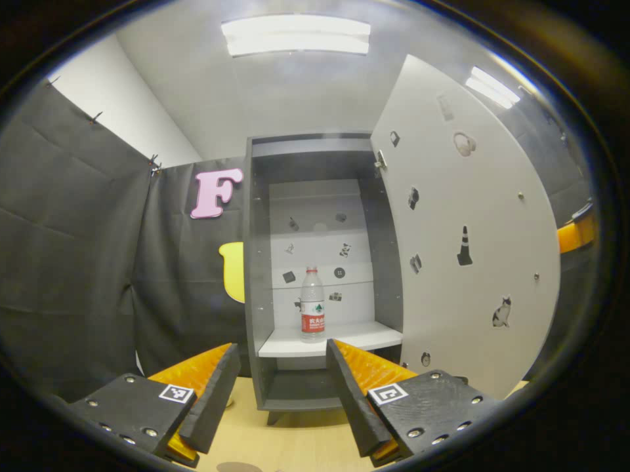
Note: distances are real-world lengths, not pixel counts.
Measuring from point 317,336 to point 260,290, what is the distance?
0.217 metres

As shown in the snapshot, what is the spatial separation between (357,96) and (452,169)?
214.8cm

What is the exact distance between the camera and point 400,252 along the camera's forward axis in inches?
19.53

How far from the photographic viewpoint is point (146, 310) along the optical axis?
71.2 centimetres

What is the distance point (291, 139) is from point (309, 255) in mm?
475

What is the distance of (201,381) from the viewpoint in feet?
0.245

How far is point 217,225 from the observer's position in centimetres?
95.3

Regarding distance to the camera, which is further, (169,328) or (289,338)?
(169,328)

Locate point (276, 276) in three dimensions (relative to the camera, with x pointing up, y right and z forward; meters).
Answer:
(-0.175, -0.141, 0.749)

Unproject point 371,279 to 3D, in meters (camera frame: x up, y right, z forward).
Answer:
(-0.186, 0.221, 0.758)

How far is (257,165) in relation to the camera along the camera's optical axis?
623 mm

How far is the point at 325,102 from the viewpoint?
181.8 centimetres

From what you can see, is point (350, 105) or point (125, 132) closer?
point (125, 132)

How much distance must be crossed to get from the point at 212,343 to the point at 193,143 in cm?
268.3

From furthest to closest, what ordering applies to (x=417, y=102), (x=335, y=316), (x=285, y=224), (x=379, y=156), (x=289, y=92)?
(x=289, y=92), (x=285, y=224), (x=335, y=316), (x=379, y=156), (x=417, y=102)

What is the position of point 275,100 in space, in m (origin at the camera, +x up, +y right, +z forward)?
(1.636, -0.350, 1.729)

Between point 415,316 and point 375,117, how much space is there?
8.313 feet

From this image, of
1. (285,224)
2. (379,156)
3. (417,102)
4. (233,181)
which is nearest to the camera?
(417,102)

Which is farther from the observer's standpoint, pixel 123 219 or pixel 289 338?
pixel 123 219

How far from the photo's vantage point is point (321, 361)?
2.104 ft

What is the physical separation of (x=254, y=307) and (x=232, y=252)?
525 millimetres

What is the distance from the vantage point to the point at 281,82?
1478 mm

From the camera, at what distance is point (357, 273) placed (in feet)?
2.506
